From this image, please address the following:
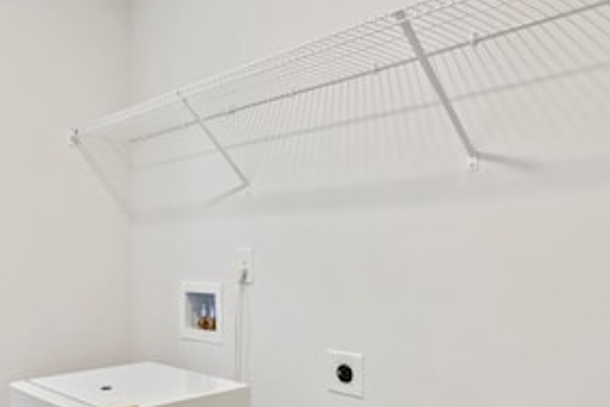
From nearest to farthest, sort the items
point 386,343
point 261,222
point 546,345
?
point 546,345 → point 386,343 → point 261,222

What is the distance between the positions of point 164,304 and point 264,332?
626 mm

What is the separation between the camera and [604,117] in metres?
1.41

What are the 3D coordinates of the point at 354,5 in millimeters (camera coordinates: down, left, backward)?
(-573, -120, -1877)

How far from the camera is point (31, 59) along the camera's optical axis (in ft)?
7.75

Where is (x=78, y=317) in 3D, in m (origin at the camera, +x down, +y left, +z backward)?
(0.50, 1.00, -2.40)

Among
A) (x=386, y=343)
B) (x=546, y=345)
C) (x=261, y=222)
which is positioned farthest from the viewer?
(x=261, y=222)

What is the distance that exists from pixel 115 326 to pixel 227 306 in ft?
2.37

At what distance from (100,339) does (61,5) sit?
1.47 metres

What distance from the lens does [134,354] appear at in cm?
257

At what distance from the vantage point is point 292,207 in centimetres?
198

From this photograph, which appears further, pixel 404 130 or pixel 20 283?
pixel 20 283

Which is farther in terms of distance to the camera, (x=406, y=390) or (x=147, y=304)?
(x=147, y=304)

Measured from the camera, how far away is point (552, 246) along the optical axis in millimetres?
1454

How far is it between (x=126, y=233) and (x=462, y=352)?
166 cm

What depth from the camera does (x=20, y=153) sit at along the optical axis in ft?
7.49

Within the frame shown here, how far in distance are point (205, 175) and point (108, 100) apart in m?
0.72

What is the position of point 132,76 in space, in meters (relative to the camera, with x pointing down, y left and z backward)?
(-0.59, 0.82, -2.72)

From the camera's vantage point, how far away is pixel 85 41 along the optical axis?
257 cm

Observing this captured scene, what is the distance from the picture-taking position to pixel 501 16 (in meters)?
1.57

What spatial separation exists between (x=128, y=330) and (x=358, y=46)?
1654mm

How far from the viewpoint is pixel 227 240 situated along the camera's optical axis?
217 cm

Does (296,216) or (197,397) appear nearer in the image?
(197,397)
